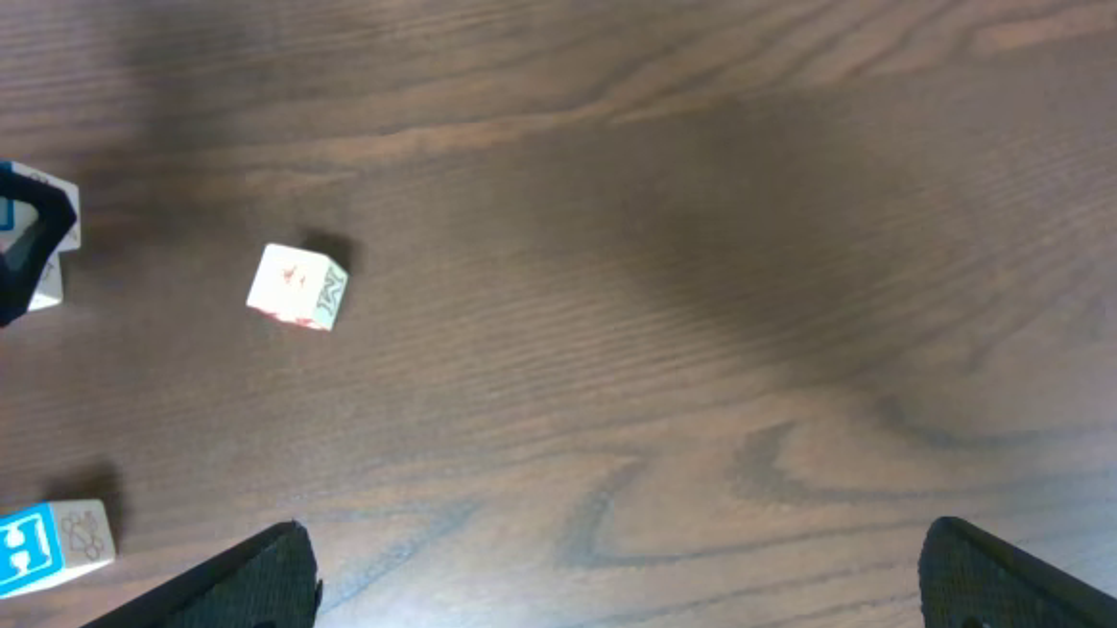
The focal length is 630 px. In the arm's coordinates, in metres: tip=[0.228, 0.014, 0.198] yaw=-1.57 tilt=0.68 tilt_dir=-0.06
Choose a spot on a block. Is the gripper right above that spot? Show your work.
Block: at (300, 281)
Spot straight below the gripper: (586, 523)
Gap right in the image ≈ -0.134 m
Gap up in the image ≈ 0.106 m
Image right, in the arm's axes = (cos(yaw), sin(yaw)) = (cos(-1.57), sin(-1.57)) = (0.001, -1.000)
Image up, in the arm's axes = (-sin(yaw), cos(yaw)) = (1.000, 0.001)
Move = gap right · image right + gap up · image up = -0.134 · (0.001, -1.000) + 0.106 · (1.000, 0.001) = (0.106, 0.134) m
New position = tip + move = (0.228, 0.014) + (0.106, 0.134) = (0.334, 0.148) m
Length of the move = √(0.106² + 0.134²) = 0.171 m
Lined up (within 0.02 m)? 0.171 ≥ 0.02, so no
